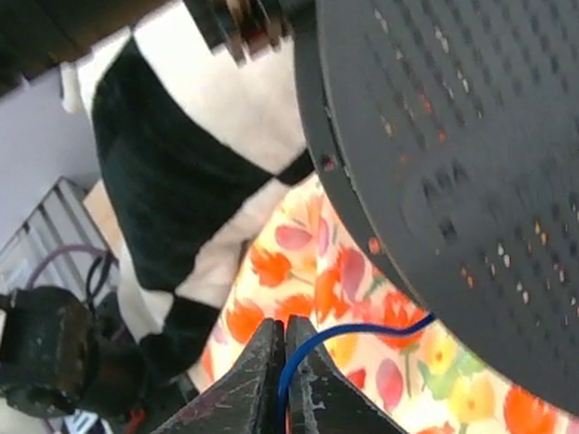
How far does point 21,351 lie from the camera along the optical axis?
1.449 ft

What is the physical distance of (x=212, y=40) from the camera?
7.04 inches

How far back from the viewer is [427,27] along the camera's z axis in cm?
12.9

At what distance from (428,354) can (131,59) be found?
0.290 metres

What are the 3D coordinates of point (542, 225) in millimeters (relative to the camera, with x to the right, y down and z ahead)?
(55, 2, 136)

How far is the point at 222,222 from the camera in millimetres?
502

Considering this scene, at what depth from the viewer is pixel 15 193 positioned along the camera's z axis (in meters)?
0.752

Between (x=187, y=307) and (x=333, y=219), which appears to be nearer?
(x=333, y=219)

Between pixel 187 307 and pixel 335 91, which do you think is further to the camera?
pixel 187 307

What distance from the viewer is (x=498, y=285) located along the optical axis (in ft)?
0.451

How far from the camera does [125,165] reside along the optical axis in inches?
18.83

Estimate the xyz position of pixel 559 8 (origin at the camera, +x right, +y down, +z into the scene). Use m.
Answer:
(0.055, -0.043, 0.131)

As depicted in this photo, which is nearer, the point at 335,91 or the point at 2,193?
the point at 335,91

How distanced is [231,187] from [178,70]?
3.71 inches

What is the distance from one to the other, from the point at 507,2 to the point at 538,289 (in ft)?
0.199

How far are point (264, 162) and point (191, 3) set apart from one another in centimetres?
31.4

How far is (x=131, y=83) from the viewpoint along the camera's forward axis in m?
0.463

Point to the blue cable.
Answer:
(350, 329)
